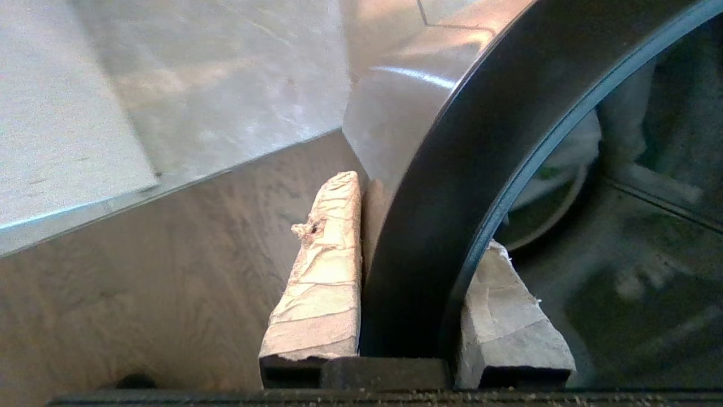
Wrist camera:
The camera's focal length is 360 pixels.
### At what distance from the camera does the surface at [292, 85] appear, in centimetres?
Approx. 61.8 centimetres.

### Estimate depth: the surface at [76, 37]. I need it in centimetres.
Approx. 55.7 centimetres.

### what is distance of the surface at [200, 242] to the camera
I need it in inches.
Approx. 25.4 inches.

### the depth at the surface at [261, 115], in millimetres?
Approx. 620 millimetres.

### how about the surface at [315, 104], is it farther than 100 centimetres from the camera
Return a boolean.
False

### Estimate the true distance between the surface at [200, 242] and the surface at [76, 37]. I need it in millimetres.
Approx. 371 millimetres.

